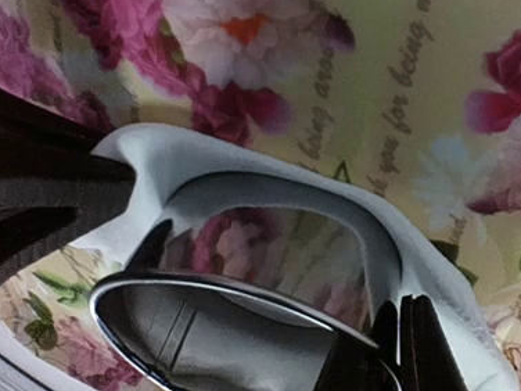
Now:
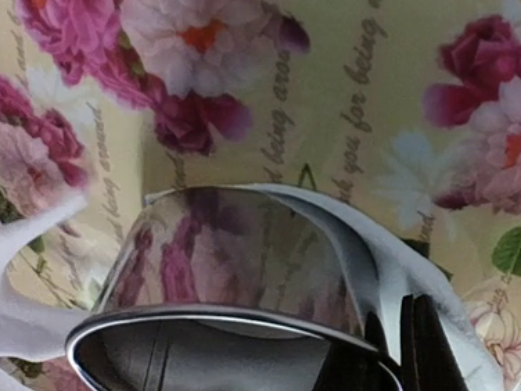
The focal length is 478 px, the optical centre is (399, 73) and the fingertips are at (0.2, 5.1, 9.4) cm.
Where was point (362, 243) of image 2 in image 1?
[390, 241]
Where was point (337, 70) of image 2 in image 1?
[381, 70]
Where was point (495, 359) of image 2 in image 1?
[511, 364]
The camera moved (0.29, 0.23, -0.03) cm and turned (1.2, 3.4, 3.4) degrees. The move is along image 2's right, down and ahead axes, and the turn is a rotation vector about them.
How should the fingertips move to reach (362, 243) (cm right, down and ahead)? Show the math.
Same point in image 1: (390, 241)
Lens distortion: too large to triangulate
Depth: about 9.6 cm
Right of the camera: about -0.8 cm
Down from the camera: about 3.6 cm
From the fingertips = (right, down, depth) - fingertips = (-0.8, 3.6, 9.6) - (0.2, 5.1, 9.4) = (-1.0, -1.5, 0.2) cm
Between the fingers? maybe
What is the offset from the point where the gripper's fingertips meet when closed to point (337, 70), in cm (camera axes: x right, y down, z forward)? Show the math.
Same point in image 1: (381, 70)
Lens distortion: small
Without the rotation = (381, 70) rotated by (-1.2, -3.4, -3.4) degrees = (353, 82)
Parallax in x = 353 - 337 = 16 px
Pixels from centre = 353 - 399 = -46 px
Depth = (focal length * move right - pixels from centre * move ahead) / parallax = (478 * 0.29 - (-46) * (-0.03)) / 16 = (138.62 - 1.38) / 16 = 137.24 / 16 = 8.6 cm
Right of the camera = (x - centre x) * depth / focal length = (337 - 399) * 8.6 / 478 = -1.1 cm
Down from the camera = (y - centre y) * depth / focal length = (70 - 73) * 8.6 / 478 = -0.1 cm
From the fingertips = (right, down, depth) - fingertips = (-1.1, -0.1, 8.6) - (0.2, 5.1, 9.4) = (-1.3, -5.2, -0.8) cm
Between the fingers? no
